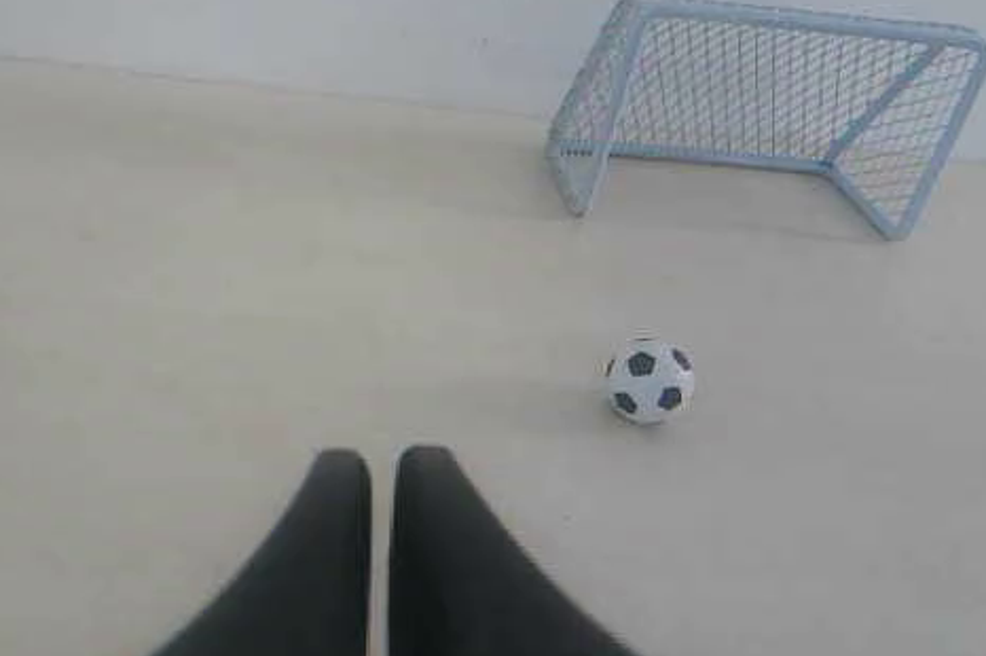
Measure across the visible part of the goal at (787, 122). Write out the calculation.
Actual span ≈ 21.8 cm
Edge pixels: (563, 98), (955, 141)
Apparent span = √((955 - 563)² + (141 - 98)²) = 394 px
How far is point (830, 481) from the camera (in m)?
0.420
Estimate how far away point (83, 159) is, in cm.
56.4
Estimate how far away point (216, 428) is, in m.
0.398
